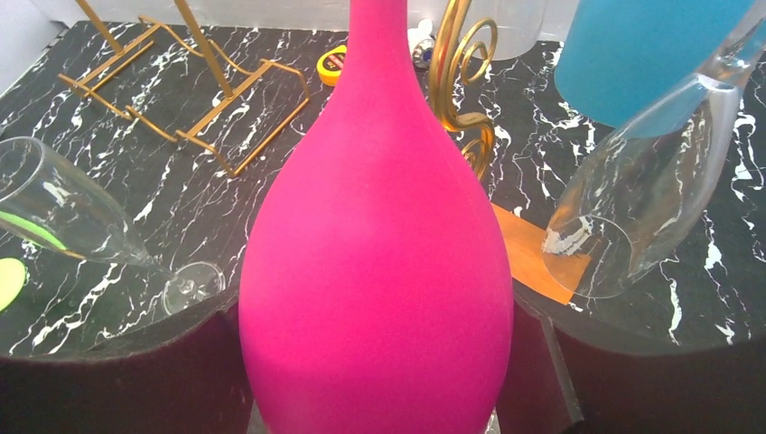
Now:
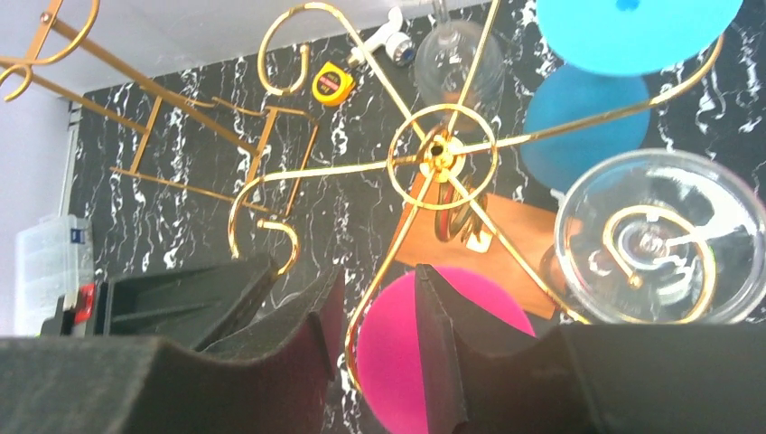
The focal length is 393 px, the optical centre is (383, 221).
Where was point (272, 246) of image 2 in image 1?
[201, 204]
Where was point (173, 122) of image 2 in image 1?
[157, 63]
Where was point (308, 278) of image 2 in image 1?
[228, 250]
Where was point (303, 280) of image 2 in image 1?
[222, 250]
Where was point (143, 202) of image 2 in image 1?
[77, 126]
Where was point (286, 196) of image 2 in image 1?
[244, 156]
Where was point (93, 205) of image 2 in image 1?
[18, 116]
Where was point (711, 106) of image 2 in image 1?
[748, 176]
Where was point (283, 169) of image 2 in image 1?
[252, 130]
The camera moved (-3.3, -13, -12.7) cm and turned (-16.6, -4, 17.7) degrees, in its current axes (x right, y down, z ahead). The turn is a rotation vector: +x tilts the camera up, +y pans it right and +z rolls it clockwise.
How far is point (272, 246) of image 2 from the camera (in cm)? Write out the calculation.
Match in image 1: (201, 204)
Lens distortion: small
With the camera's turn undone = (201, 204) rotated by (16.6, 4, -17.7) degrees = (213, 143)
Shift in y = 143 - 246 = -103 px
Pixels from centre = 143 - 221 = -78 px
Depth = (focal length * move down - pixels from centre * move ahead) / shift = (393 * (-13) - (-78) * (-12.7)) / (-103) = (-5109 - 990.6) / (-103) = -6099.6 / (-103) = 59.2 cm
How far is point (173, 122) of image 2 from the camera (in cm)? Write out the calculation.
Match in image 1: (157, 63)
Lens distortion: small
With the camera's turn undone = (157, 63) rotated by (16.6, 4, -17.7) degrees = (104, 9)
Shift in y = 9 - 122 = -113 px
Pixels from centre = 9 - 221 = -212 px
Depth = (focal length * move down - pixels from centre * move ahead) / shift = (393 * (-13) - (-212) * (-12.7)) / (-113) = (-5109 - 2692.4) / (-113) = -7801.4 / (-113) = 69.0 cm
